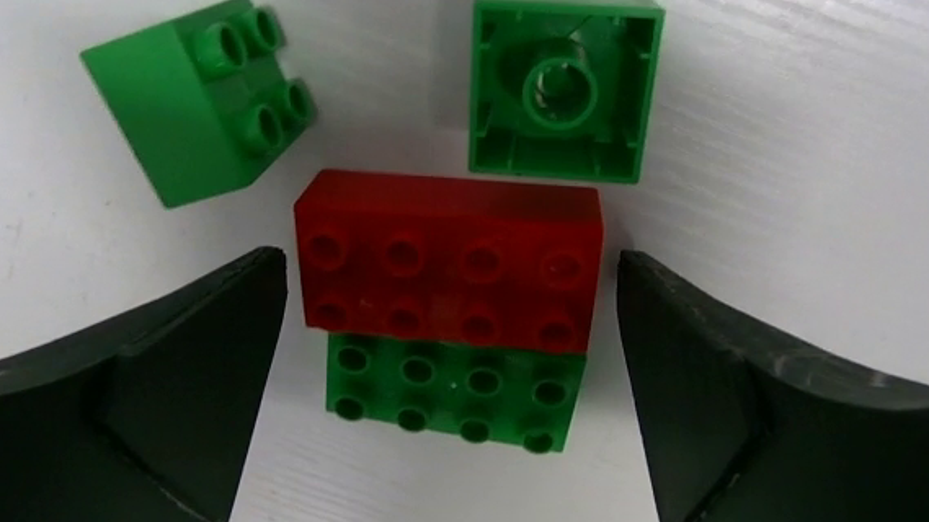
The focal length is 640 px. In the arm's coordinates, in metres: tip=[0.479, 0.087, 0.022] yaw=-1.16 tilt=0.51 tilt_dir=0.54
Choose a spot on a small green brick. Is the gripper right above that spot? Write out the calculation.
Small green brick: at (195, 88)
Spot straight below the gripper: (448, 264)
Offset right in the picture ≈ -0.040 m
Offset up in the picture ≈ 0.047 m
Picture right, in the arm's axes = (cos(yaw), sin(yaw)) = (cos(-1.16), sin(-1.16)) = (0.399, -0.917)
Picture up, in the arm's axes = (-sin(yaw), cos(yaw)) = (0.917, 0.399)
Move = offset right × picture right + offset up × picture up = -0.040 × (0.399, -0.917) + 0.047 × (0.917, 0.399) = (0.027, 0.055) m
Goal = tip + move = (0.479, 0.087) + (0.027, 0.055) = (0.506, 0.142) m
Length of the move = √(0.027² + 0.055²) = 0.061 m
Lined up (within 0.02 m)? 0.061 ≥ 0.02, so no
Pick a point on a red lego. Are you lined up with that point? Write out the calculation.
Red lego: at (485, 263)
Spot straight below the gripper: (448, 264)
Offset right in the picture ≈ 0.009 m
Offset up in the picture ≈ 0.008 m
Picture right, in the arm's axes = (cos(yaw), sin(yaw)) = (cos(-1.16), sin(-1.16)) = (0.399, -0.917)
Picture up, in the arm's axes = (-sin(yaw), cos(yaw)) = (0.917, 0.399)
Move = offset right × picture right + offset up × picture up = 0.009 × (0.399, -0.917) + 0.008 × (0.917, 0.399) = (0.011, -0.005) m
Goal = tip + move = (0.479, 0.087) + (0.011, -0.005) = (0.490, 0.082) m
Length of the move = √(0.011² + (-0.005)²) = 0.012 m
Lined up (within 0.02 m)? 0.012 < 0.02, so yes
